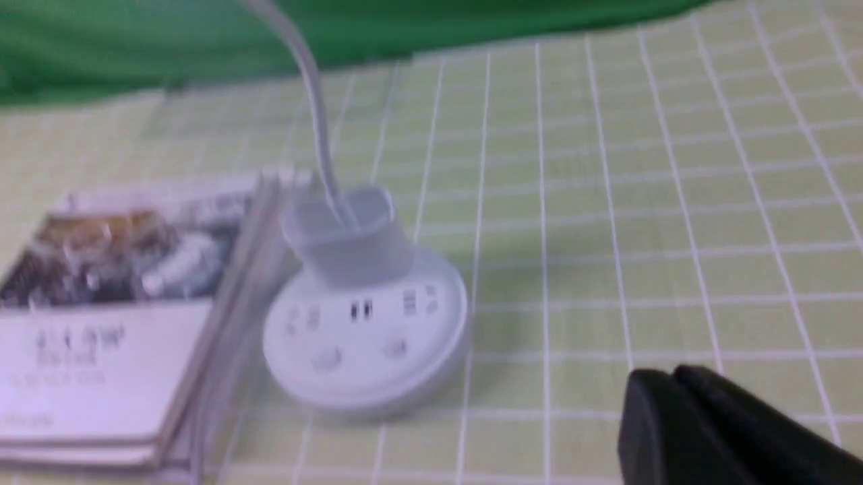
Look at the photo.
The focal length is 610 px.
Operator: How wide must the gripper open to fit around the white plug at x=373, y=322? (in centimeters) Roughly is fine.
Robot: 13 cm
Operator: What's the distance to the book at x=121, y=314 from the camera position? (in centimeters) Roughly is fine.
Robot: 41 cm
